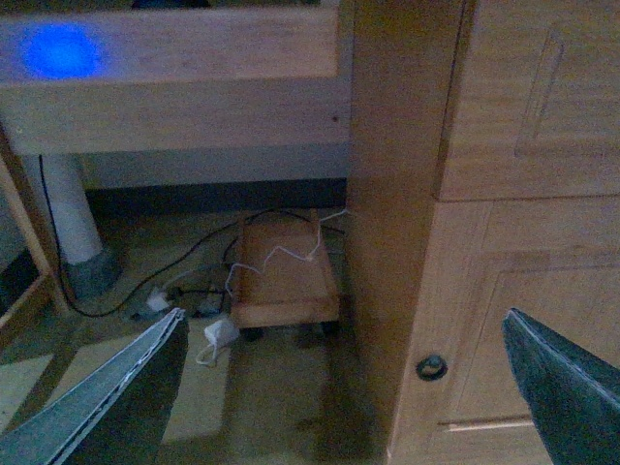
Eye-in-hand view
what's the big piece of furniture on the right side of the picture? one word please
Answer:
cabinet
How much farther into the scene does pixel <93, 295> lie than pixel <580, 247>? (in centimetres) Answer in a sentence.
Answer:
The distance from the camera to pixel <93, 295> exceeds that to pixel <580, 247> by 73.0 cm.
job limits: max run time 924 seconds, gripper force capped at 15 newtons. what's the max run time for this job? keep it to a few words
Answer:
924 seconds
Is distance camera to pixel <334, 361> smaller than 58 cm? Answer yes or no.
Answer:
No
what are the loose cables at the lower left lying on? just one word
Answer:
floor
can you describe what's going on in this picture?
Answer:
it's a dim view of the space under a wooden desk or bench, with a wooden cabinet on the right. black and white cables run across the floor around a low wooden platform, and a bright blue spot glows on the wood at the upper left. two dark gripper fingers poke in from the lower corners.
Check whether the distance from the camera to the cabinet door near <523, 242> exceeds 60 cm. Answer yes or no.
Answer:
No
